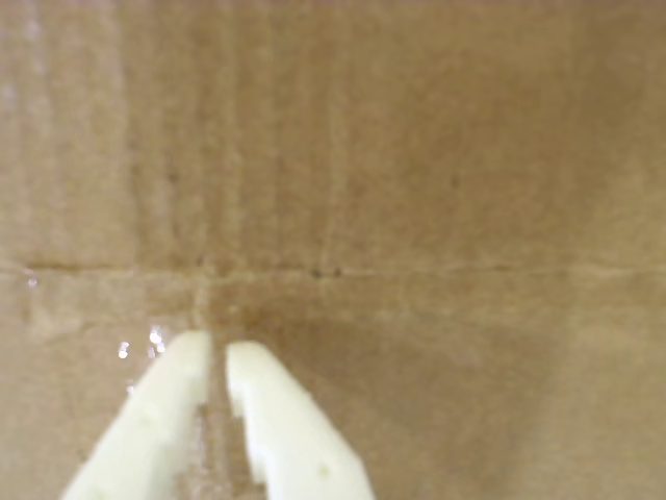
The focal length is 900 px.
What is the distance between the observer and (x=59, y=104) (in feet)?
0.29

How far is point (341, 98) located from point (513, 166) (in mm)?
19

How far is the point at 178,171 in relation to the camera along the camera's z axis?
93 millimetres

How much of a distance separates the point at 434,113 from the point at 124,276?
0.04m

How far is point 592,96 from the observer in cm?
9.0

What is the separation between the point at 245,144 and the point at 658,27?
4.2 centimetres

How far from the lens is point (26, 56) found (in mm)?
88

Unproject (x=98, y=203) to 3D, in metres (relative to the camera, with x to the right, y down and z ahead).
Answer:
(-0.025, -0.003, 0.095)

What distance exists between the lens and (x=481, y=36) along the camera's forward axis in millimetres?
87

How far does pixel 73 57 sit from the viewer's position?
0.09 m

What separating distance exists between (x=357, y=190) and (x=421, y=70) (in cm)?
1.4

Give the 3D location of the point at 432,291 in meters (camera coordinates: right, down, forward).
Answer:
(0.011, 0.006, 0.099)

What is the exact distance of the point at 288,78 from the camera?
0.09 metres

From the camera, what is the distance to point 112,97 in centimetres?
9.0

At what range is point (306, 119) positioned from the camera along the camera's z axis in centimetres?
9.1

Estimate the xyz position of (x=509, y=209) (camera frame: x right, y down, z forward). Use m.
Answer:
(0.019, -0.003, 0.095)
